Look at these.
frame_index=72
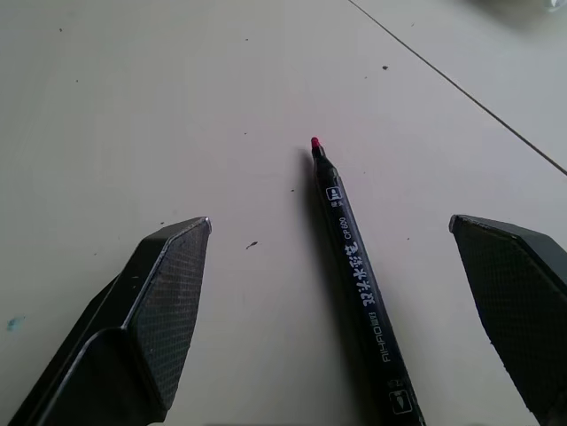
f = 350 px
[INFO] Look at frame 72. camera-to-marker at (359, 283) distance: 11.2 cm
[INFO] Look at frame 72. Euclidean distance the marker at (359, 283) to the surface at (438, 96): 12.8 cm
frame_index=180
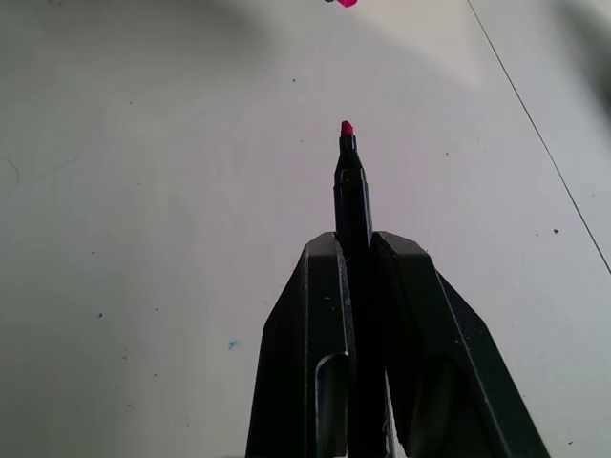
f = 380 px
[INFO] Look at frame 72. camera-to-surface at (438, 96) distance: 18.6 cm
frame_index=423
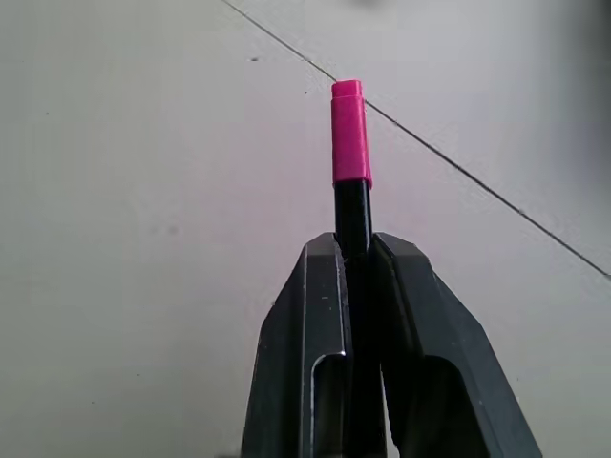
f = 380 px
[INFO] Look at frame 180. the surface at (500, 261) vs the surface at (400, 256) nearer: The surface at (400, 256)
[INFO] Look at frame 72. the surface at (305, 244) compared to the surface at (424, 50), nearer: The surface at (305, 244)
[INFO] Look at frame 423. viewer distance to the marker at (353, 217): 9.3 cm
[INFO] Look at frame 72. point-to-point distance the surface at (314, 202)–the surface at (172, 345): 8.4 cm
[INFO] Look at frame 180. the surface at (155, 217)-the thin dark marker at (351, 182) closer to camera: The thin dark marker at (351, 182)
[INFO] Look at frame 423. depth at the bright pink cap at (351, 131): 10.0 cm
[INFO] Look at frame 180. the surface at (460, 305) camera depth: 6.5 cm
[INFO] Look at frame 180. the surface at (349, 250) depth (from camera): 9.0 cm
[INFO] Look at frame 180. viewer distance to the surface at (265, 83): 22.2 cm
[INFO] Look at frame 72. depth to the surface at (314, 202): 14.1 cm
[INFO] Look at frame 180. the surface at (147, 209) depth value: 17.7 cm
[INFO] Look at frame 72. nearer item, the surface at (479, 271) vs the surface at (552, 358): The surface at (552, 358)
